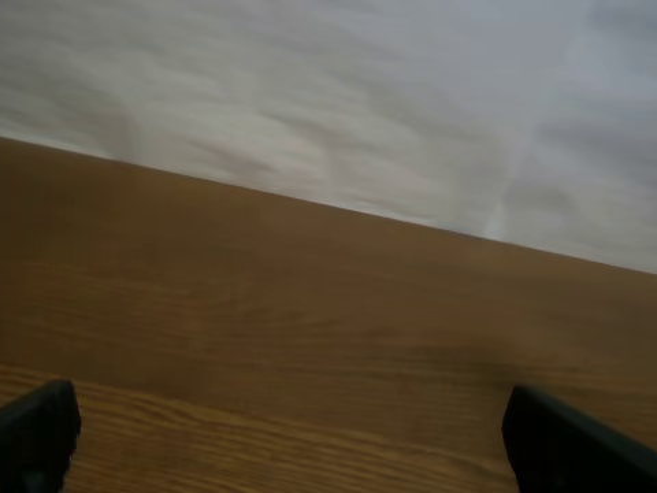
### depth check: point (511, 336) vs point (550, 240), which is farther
point (550, 240)

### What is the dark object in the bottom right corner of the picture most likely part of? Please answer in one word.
Gripper

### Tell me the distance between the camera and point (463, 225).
0.662 metres

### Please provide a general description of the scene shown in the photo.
A brown surface with visible wood grain fills most of the lower part of the view, while a pale, slightly wrinkled material extends across the top. The lighting is dim, and dark shapes intrude at the lower edge of the picture.

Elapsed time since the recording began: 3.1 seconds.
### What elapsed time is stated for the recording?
The stated elapsed time is 3.1 seconds.

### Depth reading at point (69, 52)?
0.538 metres

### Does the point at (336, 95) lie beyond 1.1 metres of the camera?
no

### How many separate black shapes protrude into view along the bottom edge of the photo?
Two black shapes.

